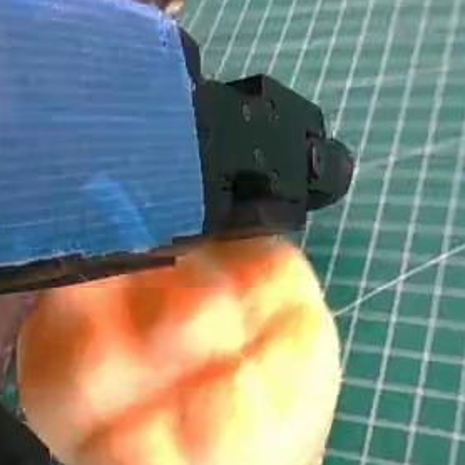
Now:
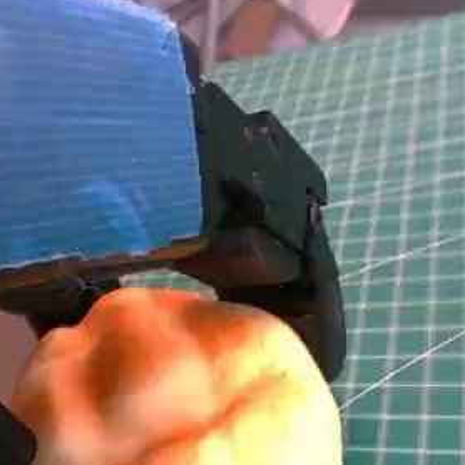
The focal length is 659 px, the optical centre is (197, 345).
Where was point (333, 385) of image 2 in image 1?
[345, 283]
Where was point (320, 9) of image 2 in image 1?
out of view
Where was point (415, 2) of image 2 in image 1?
out of view
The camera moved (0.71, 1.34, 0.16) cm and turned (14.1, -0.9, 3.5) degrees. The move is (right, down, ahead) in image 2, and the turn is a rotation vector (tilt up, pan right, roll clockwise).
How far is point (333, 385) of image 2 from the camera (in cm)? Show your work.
In image 1: (345, 283)
Lens distortion: small
Corrected for the turn = (345, 283) rotated by (-14.1, 0.9, -3.5) degrees = (358, 437)
Disparity in y = 437 - 385 = 52 px
Pixels from centre = 437 - 345 = 92 px
Depth = (focal length · move down - pixels from centre · move ahead) / disparity = (659 · 1.34 - 92 · 0.16) / 52 = (883.06 - 14.72) / 52 = 868.34 / 52 = 16.7 cm
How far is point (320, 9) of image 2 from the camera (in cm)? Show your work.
In image 1: out of view, so can't triangulate
Depth ≈ 117.8 cm
